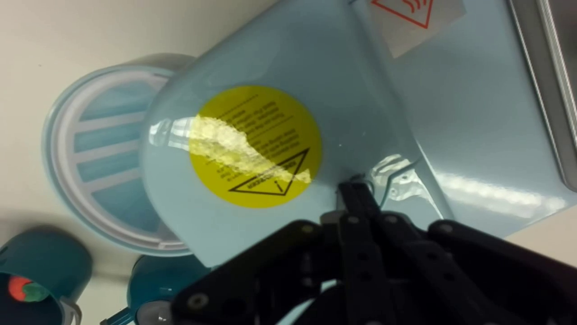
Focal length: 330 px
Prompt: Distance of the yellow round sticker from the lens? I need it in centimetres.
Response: Somewhere near 16.0 centimeters.

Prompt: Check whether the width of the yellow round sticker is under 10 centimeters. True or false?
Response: True

